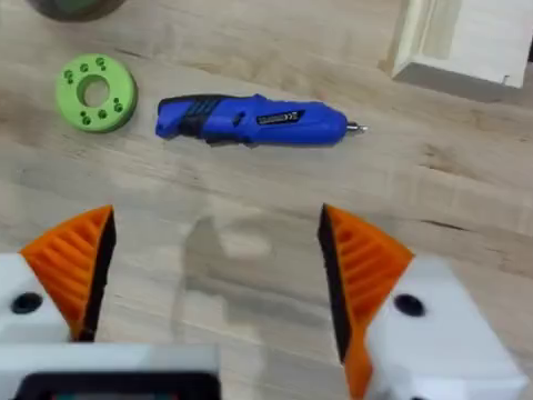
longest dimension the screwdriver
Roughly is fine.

Probably 0.20 m.

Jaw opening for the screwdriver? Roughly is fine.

Around 0.05 m across.

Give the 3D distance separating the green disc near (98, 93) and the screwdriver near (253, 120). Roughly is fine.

Somewhere around 0.19 m.

